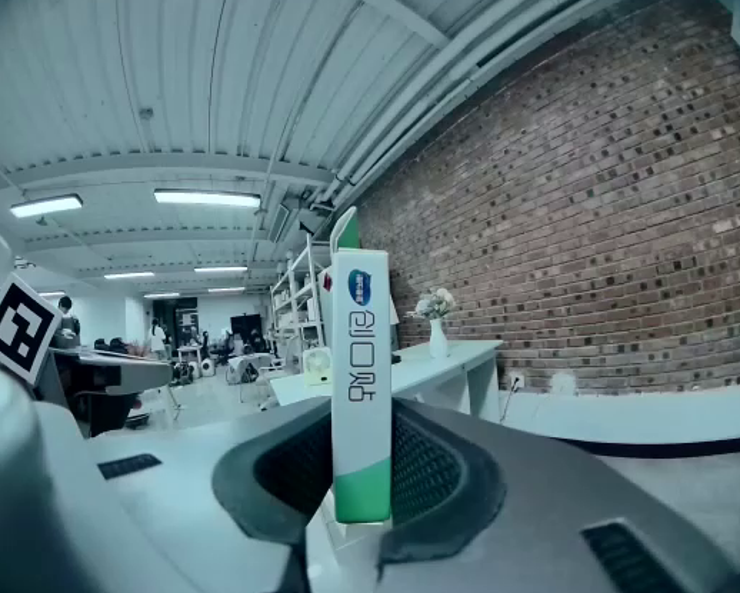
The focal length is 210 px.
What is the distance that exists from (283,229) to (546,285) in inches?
141.26

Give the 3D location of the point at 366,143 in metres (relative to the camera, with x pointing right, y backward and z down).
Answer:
(-0.023, -1.722, -1.391)

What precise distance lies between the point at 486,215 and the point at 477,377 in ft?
3.60

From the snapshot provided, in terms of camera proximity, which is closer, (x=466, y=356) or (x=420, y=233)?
(x=466, y=356)

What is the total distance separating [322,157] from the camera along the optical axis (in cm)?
230.6

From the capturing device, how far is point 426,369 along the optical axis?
0.93 m

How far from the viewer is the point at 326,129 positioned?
1.88m

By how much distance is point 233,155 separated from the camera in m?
1.88

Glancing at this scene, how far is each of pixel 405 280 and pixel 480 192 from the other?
40.50 inches

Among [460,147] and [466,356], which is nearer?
[466,356]

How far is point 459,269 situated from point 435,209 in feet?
1.82

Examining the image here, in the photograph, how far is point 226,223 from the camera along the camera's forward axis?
10.956 feet

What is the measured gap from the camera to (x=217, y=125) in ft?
4.76

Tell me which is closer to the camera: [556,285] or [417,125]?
[556,285]

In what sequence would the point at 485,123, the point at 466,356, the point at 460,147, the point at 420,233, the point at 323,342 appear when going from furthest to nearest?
the point at 323,342
the point at 420,233
the point at 460,147
the point at 485,123
the point at 466,356

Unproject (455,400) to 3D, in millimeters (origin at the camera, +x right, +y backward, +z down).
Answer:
(466, -1080, 569)

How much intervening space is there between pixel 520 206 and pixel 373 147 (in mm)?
1486

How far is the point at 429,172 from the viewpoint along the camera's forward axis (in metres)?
1.70

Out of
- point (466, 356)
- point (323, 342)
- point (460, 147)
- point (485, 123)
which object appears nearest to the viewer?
point (466, 356)

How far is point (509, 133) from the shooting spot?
1.10 metres

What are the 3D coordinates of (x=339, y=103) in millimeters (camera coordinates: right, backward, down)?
(-268, -1584, -1783)

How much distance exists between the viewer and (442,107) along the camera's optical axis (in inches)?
55.03

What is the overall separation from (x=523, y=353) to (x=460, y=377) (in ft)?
1.77
